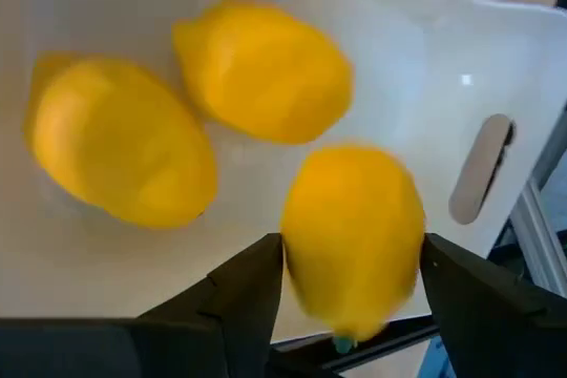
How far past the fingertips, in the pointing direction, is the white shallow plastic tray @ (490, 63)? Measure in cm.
5.8 cm.

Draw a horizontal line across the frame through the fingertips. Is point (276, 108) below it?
No.

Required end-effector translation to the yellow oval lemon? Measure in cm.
Left: 0.2 cm; up: 1.1 cm; back: 1.0 cm.

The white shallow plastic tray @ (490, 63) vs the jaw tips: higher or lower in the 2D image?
Higher.

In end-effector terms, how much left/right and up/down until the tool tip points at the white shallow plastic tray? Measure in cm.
Right: 6.1 cm; up: 5.8 cm.

